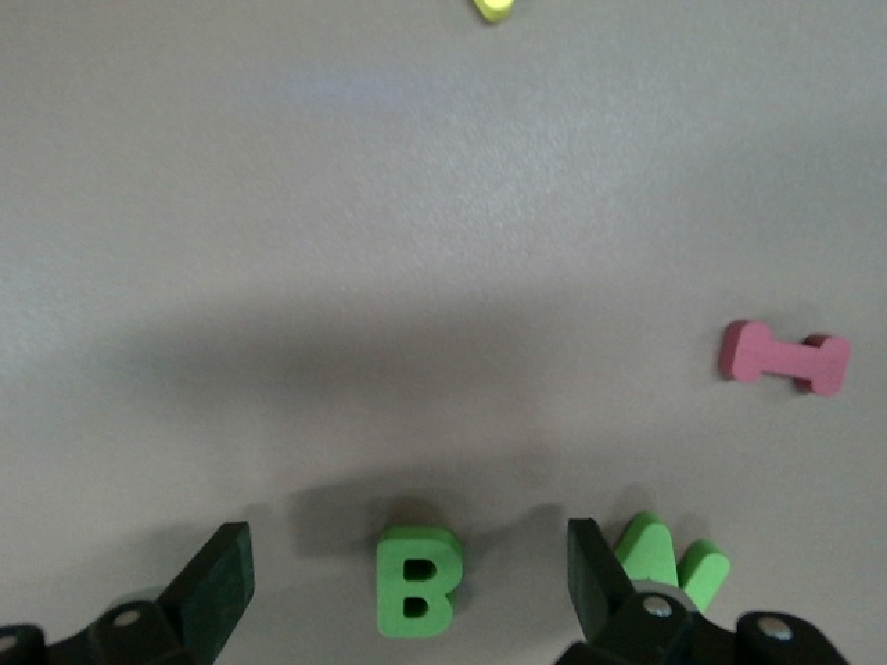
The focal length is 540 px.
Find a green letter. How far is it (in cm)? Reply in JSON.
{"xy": [417, 557], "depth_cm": 15.4}
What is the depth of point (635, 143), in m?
0.147
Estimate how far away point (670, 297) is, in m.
0.152
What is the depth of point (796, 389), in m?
0.157
